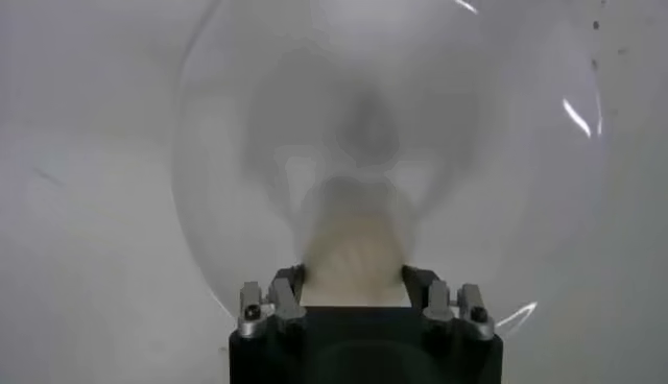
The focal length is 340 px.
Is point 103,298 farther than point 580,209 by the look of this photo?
No

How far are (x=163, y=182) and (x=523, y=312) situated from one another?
313 millimetres

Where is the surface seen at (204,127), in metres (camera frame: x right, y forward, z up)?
(-0.089, 0.226, 0.044)

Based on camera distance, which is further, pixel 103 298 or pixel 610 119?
pixel 610 119

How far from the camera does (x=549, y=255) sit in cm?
28.9

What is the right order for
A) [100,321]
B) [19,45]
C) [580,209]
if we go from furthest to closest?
[580,209], [100,321], [19,45]

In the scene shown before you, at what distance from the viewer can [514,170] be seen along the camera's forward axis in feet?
0.90

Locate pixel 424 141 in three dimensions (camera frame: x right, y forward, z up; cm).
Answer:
(6.6, 26.3, 4.0)

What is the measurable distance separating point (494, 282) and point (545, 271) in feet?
0.16

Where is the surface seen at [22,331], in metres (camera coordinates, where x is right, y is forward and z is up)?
(-0.230, 0.248, -0.100)

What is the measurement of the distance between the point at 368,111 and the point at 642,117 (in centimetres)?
23.5

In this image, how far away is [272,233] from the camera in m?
0.26

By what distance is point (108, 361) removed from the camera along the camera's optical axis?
0.26m

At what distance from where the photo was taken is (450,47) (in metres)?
0.25

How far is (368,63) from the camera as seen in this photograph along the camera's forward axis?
9.64 inches

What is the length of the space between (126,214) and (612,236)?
1.307 feet

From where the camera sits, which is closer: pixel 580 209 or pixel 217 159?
pixel 217 159

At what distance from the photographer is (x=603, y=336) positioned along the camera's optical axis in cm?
31.0

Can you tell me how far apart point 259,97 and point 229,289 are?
0.456ft

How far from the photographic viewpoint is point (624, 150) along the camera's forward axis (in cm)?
28.7

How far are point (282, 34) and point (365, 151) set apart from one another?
0.326 feet

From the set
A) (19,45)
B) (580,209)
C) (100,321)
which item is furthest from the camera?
(580,209)

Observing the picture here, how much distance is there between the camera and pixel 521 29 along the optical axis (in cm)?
24.8
